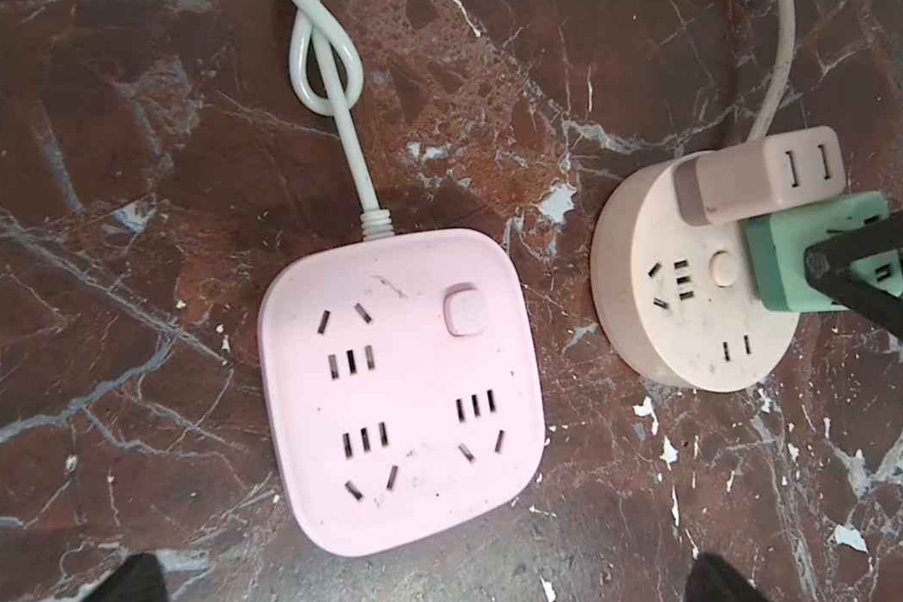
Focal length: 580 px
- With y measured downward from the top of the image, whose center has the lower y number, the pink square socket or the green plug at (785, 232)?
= the green plug
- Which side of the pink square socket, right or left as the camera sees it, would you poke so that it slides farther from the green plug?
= right
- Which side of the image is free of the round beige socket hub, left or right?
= left
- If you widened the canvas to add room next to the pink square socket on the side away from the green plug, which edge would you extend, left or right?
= left
